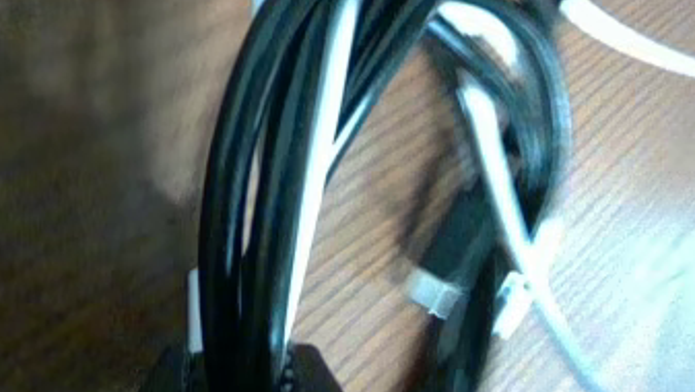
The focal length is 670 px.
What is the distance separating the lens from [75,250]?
0.087 metres

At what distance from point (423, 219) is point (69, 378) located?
0.084m

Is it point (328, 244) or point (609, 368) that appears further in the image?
point (609, 368)

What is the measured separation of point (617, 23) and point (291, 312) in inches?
6.82

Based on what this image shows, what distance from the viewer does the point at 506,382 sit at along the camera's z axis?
0.191m

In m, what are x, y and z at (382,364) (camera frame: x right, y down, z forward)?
(0.006, 0.035, 0.146)

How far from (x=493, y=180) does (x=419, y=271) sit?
25 mm

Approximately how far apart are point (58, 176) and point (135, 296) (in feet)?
0.072

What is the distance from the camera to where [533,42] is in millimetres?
137

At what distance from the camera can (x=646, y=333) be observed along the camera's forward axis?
273mm

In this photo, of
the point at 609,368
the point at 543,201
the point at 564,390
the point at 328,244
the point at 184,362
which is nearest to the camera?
the point at 184,362

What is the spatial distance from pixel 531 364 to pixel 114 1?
0.522 ft

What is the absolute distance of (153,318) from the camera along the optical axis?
9.9cm

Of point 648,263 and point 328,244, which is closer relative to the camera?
point 328,244

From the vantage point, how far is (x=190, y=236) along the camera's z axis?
0.102 metres

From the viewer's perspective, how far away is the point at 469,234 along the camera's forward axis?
0.149m

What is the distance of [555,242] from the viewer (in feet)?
0.664

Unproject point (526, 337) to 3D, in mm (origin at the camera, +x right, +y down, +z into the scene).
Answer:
(48, 38, 196)

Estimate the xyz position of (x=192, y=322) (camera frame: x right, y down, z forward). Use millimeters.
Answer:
(-24, 19, 102)

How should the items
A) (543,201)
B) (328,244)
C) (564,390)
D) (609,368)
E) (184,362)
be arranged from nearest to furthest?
1. (184,362)
2. (328,244)
3. (543,201)
4. (564,390)
5. (609,368)

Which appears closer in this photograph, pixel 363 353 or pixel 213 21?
pixel 213 21

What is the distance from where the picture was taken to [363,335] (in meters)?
0.140

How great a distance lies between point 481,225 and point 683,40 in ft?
0.538
